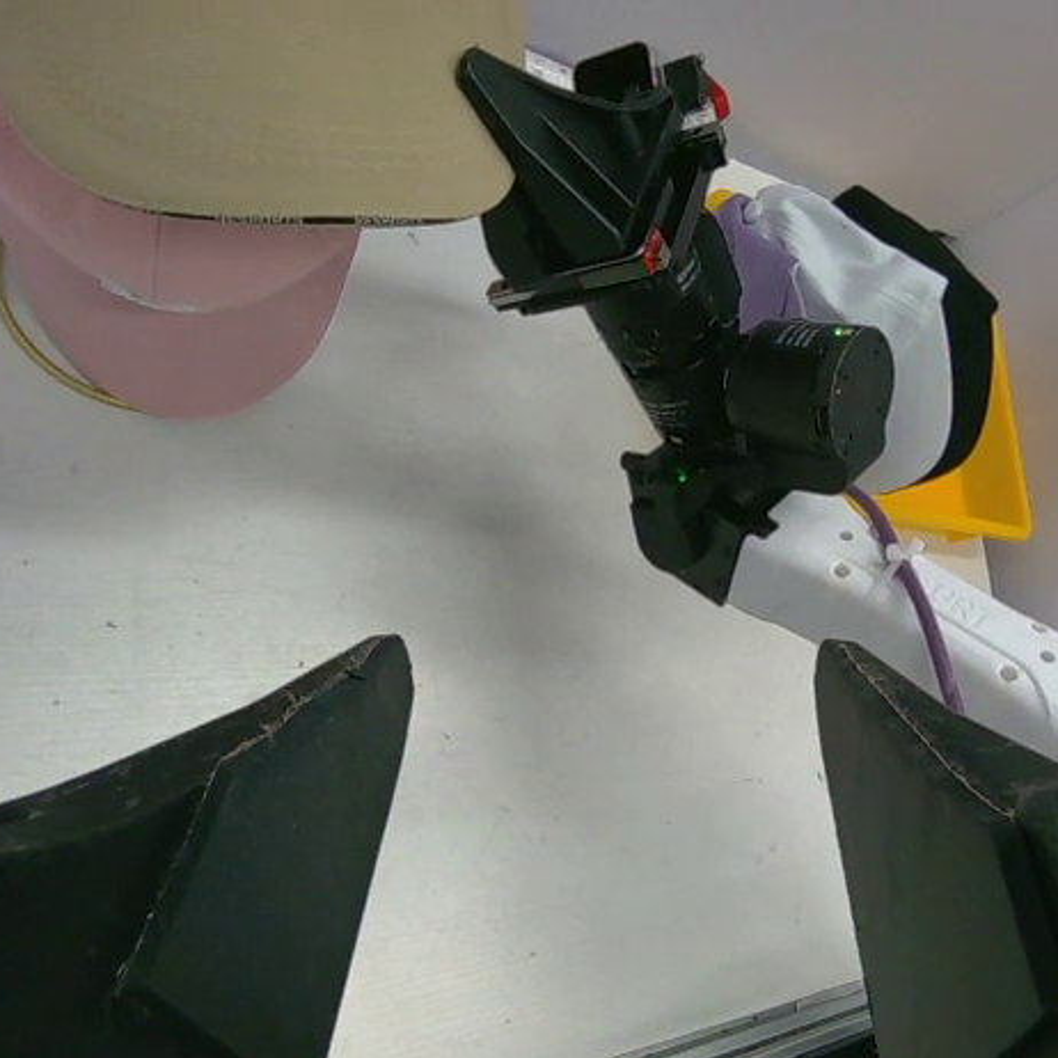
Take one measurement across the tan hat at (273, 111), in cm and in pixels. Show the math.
Actual size: about 12.5 cm
Opposite edges: (5, 111), (470, 111)
Apparent size = 470 - 5 = 465 px
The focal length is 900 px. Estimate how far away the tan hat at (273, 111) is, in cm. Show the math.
Depth = focal length * actual size / apparent size = 900 * 12.5 / 465 = 24.2 cm
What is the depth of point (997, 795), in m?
0.081
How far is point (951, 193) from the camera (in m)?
0.934
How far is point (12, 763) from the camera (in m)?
0.410
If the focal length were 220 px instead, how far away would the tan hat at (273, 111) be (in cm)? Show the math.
Depth = focal length * actual size / apparent size = 220 * 12.5 / 465 = 5.9 cm
